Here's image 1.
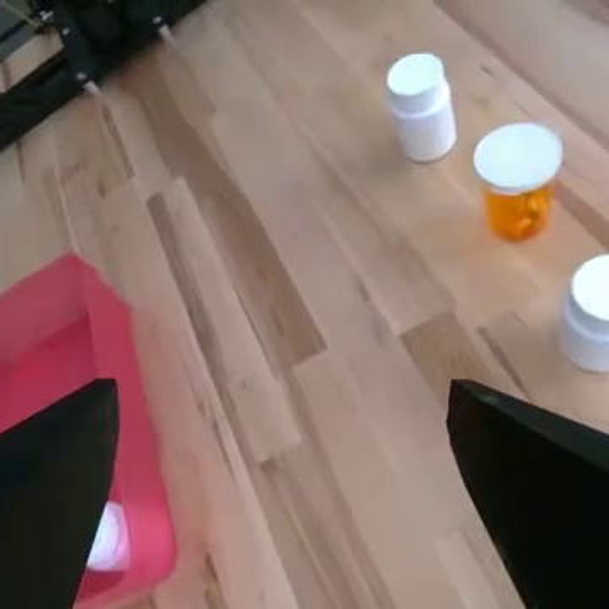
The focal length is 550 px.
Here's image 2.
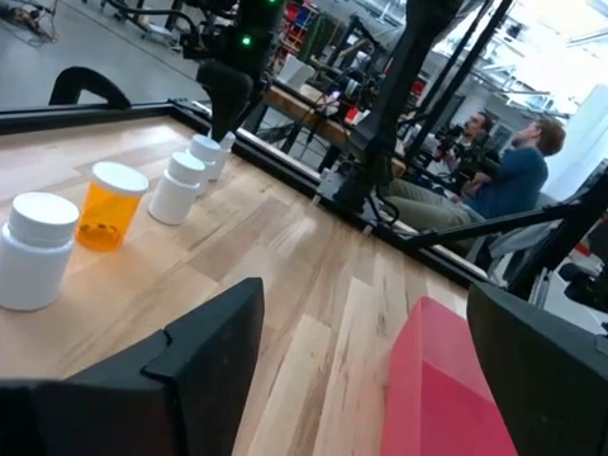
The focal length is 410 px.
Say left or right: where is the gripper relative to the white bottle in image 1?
left

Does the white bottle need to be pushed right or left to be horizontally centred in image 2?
right

